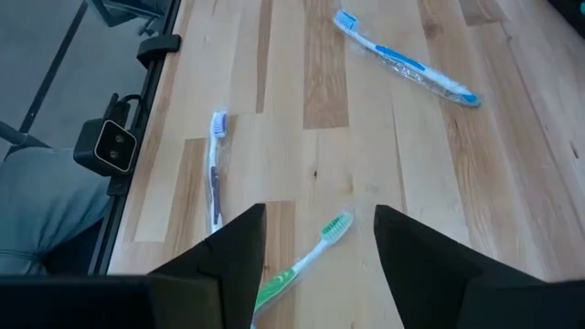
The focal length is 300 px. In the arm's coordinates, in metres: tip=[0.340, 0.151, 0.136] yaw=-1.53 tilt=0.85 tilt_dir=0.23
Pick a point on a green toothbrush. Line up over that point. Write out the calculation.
Green toothbrush: pixel (302, 263)
Going straight down, the gripper lands at: (344, 271)
Error right in the picture: about -0.034 m
Error up in the picture: about 0.005 m
Picture right, in the arm's axes = (cos(yaw), sin(yaw)) = (cos(-1.53), sin(-1.53)) = (0.041, -0.999)
Picture up, in the arm's axes = (-sin(yaw), cos(yaw)) = (0.999, 0.041)
Move = error right * picture right + error up * picture up = -0.034 * (0.041, -0.999) + 0.005 * (0.999, 0.041) = (0.004, 0.034) m
Target = tip + move = (0.340, 0.151) + (0.004, 0.034) = (0.344, 0.185) m
Distance to move = sqrt(0.004^2 + 0.034^2) = 0.034 m
Lined up already (within 0.02 m)? 0.034 >= 0.02, so no
